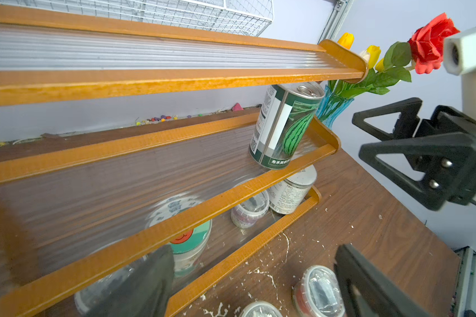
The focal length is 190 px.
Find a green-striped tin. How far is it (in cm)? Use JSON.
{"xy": [292, 100], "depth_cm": 22.4}
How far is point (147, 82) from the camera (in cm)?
11.8
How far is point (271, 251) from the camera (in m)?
0.367
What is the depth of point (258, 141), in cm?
28.0
